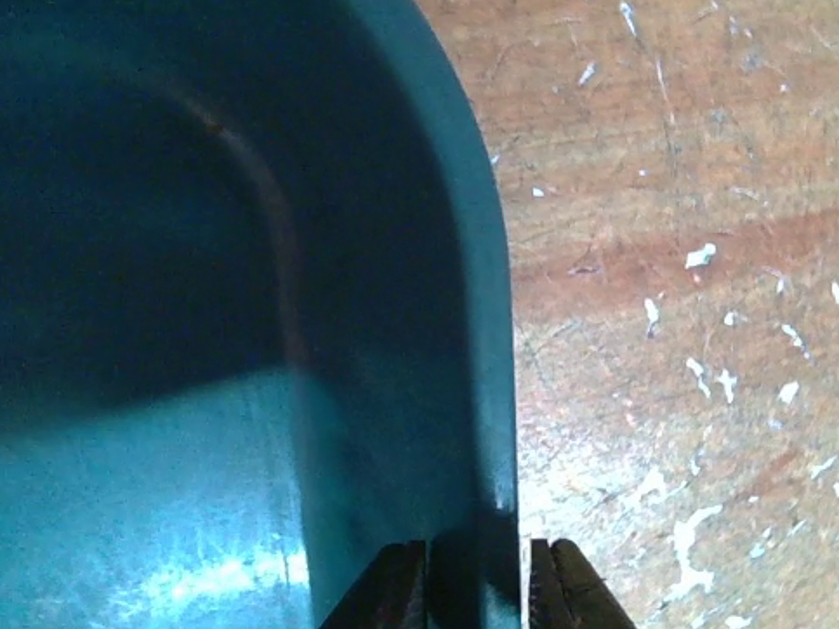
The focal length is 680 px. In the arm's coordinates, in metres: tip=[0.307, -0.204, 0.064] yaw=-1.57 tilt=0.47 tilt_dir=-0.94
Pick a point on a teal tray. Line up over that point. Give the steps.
Teal tray: pixel (165, 343)
Spot straight below the gripper: (477, 571)
Error right in the image ≈ -0.040 m
Error up in the image ≈ 0.028 m
Image right, in the arm's axes = (cos(yaw), sin(yaw)) = (cos(-1.57), sin(-1.57)) = (0.001, -1.000)
Image up, in the arm's axes = (-sin(yaw), cos(yaw)) = (1.000, 0.001)
Move = error right × image right + error up × image up = -0.040 × (0.001, -1.000) + 0.028 × (1.000, 0.001) = (0.028, 0.040) m
Target = tip + move = (0.307, -0.204) + (0.028, 0.040) = (0.335, -0.164) m
Length of the move = √(0.028² + 0.040²) = 0.049 m
Lined up already (within 0.02 m)? 0.049 ≥ 0.02, so no
